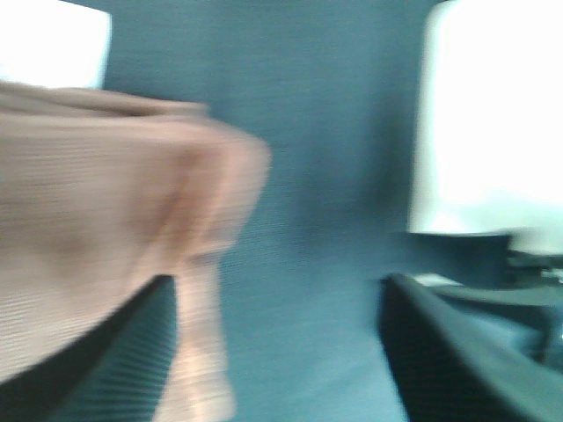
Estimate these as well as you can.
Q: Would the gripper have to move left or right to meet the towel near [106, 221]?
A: left
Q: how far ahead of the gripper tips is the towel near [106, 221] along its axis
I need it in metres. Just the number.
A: 0.06
